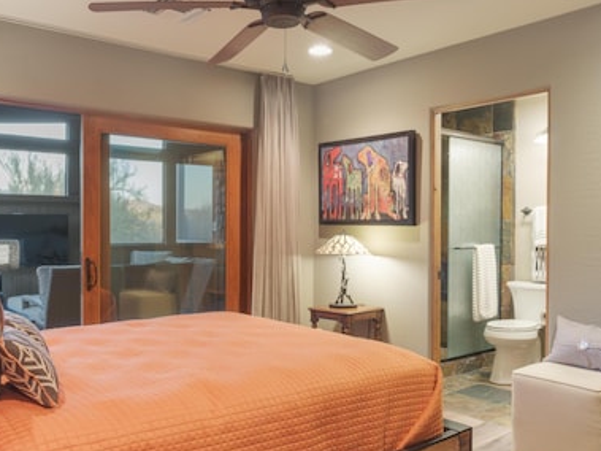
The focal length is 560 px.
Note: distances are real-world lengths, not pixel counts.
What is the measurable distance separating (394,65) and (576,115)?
1.53 m

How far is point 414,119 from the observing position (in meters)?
4.27

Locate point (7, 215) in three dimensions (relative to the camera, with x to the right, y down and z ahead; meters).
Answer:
(-3.55, -0.12, 6.60)

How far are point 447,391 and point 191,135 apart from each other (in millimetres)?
2924

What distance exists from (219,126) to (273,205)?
31.3 inches

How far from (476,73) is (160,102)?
2.28 m

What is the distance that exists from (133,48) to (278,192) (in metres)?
1.60

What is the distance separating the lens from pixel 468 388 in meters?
4.63

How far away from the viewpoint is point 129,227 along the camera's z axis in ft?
13.5

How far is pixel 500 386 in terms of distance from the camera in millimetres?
4658

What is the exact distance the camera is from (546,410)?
2.91 metres

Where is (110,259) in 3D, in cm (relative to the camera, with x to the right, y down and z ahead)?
(-139, 25, 400)

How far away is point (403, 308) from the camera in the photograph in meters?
4.40

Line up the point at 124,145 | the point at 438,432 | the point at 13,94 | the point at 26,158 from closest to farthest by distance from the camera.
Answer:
the point at 438,432
the point at 13,94
the point at 124,145
the point at 26,158

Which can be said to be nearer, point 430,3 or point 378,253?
point 430,3

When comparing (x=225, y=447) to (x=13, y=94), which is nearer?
(x=225, y=447)

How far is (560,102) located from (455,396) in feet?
7.64

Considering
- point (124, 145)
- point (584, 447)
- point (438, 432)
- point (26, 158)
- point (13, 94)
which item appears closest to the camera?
point (438, 432)

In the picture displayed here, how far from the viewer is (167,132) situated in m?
4.30

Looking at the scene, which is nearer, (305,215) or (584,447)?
(584,447)

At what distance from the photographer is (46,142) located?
22.2ft

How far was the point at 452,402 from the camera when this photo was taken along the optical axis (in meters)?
4.23

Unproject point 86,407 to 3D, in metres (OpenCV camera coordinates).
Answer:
(-0.62, 0.53, 1.60)
